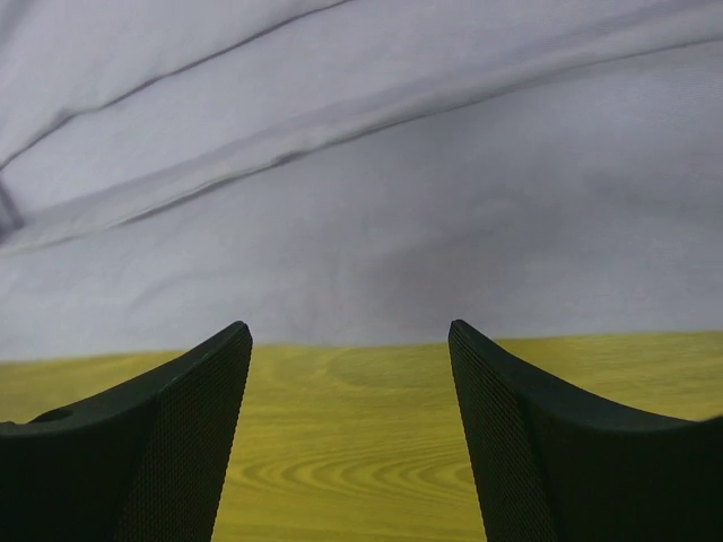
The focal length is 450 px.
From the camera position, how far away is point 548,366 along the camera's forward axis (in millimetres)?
195

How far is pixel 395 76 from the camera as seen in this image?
172 millimetres

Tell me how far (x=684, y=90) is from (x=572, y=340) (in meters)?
0.10

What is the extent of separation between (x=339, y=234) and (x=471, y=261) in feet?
0.20

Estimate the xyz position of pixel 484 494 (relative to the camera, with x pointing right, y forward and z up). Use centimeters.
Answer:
(3.0, 11.0, -5.4)

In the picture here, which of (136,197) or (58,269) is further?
(58,269)

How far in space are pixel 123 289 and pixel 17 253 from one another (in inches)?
3.08

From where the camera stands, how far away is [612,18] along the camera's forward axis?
0.14m

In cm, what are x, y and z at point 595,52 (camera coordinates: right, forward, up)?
(7.9, 15.0, 7.5)

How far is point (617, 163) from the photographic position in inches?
6.29

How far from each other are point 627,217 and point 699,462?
14.4cm

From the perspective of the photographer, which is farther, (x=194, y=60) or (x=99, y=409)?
(x=194, y=60)

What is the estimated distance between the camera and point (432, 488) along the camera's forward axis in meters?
0.24

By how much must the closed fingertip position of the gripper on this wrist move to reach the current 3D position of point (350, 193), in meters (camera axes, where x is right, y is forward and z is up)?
(0.000, 0.046, 0.054)

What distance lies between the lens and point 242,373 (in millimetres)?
141

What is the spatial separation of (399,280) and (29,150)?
0.706 feet

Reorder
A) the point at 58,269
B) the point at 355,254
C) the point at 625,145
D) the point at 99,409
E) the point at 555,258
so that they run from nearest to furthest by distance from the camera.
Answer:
the point at 99,409 < the point at 625,145 < the point at 555,258 < the point at 355,254 < the point at 58,269

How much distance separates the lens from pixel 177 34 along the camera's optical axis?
192mm

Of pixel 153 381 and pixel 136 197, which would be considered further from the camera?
pixel 136 197

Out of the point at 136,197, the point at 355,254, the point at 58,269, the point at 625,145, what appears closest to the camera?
the point at 625,145

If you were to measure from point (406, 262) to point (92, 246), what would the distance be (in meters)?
0.18

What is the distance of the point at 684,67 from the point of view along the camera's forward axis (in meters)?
0.14

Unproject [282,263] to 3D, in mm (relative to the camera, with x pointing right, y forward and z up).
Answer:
(-39, 218, 5)

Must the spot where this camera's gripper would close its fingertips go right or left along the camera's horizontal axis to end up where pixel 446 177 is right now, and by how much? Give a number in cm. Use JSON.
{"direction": "right", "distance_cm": 3.9}

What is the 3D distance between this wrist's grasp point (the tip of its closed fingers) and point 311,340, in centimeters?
8.4

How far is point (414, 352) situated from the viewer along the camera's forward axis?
0.21 metres

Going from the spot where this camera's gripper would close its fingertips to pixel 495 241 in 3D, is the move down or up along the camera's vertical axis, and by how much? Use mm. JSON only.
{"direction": "up", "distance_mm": 33}
